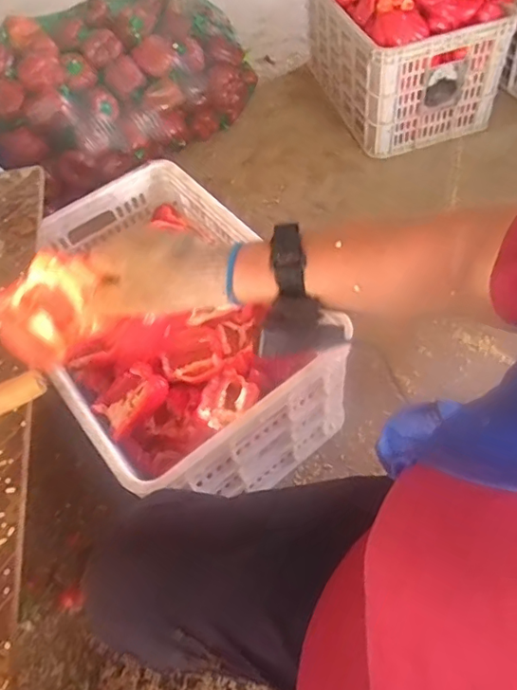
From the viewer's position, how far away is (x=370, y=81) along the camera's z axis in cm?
113.1

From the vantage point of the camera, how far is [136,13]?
1254 millimetres

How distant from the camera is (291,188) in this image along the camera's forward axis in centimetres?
131.9

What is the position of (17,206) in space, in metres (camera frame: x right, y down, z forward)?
(-0.368, -0.214, 0.815)

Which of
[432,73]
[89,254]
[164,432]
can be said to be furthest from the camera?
[432,73]

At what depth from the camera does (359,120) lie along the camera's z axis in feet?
4.459

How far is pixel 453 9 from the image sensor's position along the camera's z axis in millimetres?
1063

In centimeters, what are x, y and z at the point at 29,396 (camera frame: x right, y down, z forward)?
(-25.6, 5.6, 62.2)

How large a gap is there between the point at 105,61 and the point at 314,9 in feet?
1.909

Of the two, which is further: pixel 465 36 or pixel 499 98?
pixel 499 98

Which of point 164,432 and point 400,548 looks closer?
point 400,548

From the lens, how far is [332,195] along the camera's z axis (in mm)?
1191

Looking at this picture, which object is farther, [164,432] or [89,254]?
[89,254]

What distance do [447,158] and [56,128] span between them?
896 mm

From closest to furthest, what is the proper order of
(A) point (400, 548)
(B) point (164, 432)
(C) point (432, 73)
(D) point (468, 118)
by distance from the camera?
(A) point (400, 548) < (B) point (164, 432) < (C) point (432, 73) < (D) point (468, 118)

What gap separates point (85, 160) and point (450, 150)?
0.845 m

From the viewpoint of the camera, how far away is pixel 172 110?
123.8 centimetres

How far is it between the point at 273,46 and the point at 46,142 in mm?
824

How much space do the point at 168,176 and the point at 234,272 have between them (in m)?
0.590

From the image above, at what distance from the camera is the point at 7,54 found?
3.750 feet

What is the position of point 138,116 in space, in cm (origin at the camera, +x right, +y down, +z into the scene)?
(-27.9, -53.5, 121.0)

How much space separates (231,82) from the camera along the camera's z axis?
4.308 ft

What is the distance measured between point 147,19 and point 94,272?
67.5cm
